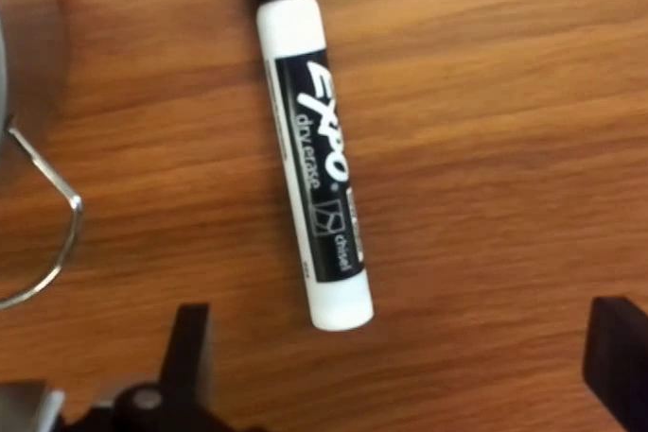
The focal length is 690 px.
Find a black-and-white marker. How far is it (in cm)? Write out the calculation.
Pixel: (316, 159)
Edges: (275, 120), (336, 110)
Size in pixels = sqrt((336 - 275)**2 + (120 - 110)**2) = 62 px
Physical size ~ 1.7 cm
Distance = focal length * physical size / size in pixels = 690 * 1.7 / 62 = 18.9 cm
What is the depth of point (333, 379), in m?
0.229
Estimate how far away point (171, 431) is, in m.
0.105
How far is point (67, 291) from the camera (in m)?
0.215
